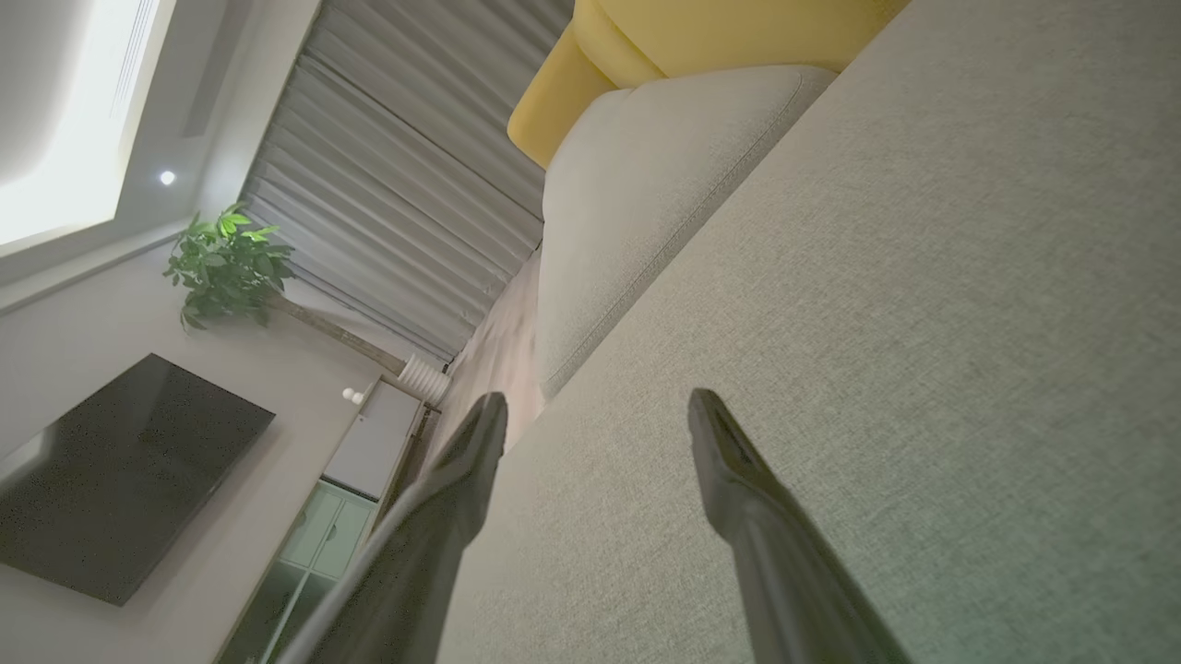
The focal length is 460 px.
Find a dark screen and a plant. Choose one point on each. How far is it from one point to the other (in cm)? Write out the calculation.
Dark screen: at (120, 480), depth ≈ 195.6 cm
Plant: at (226, 267), depth ≈ 286.0 cm
Offset across the image ≈ 117.2 cm
Depth offset = 286.0 − 195.6 = 90.4 cm
Distance = √(offset across the image² + depth offset²) = √(117.2² + 90.4²) = 148.0 cm
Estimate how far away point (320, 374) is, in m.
3.194
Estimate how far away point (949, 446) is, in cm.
14.2
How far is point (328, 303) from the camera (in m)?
3.747
